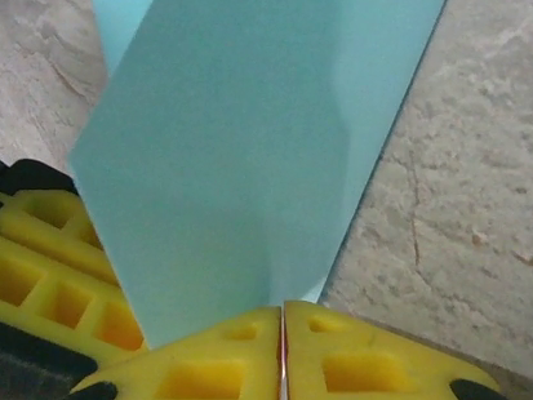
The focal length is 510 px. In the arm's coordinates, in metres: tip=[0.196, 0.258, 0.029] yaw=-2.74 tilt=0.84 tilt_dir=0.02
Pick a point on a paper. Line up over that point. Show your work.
Paper: pixel (300, 36)
Going straight down, the gripper lands at: (335, 300)
Offset right in the picture ≈ 0.007 m, ignoring height (the point only appears left of the landing spot because of the viewpoint)
Offset up in the picture ≈ 0.052 m
Picture right, in the arm's axes = (cos(yaw), sin(yaw)) = (cos(-2.74), sin(-2.74)) = (-0.920, -0.391)
Picture up, in the arm's axes = (-sin(yaw), cos(yaw)) = (0.391, -0.920)
Move = offset right * picture right + offset up * picture up = 0.007 * (-0.920, -0.391) + 0.052 * (0.391, -0.920) = (0.014, -0.051) m
New position = tip + move = (0.196, 0.258) + (0.014, -0.051) = (0.210, 0.207) m
Distance to move = sqrt(0.014^2 + (-0.051)^2) = 0.053 m
Lined up before the move (within 0.02 m)? 0.053 >= 0.02, so no
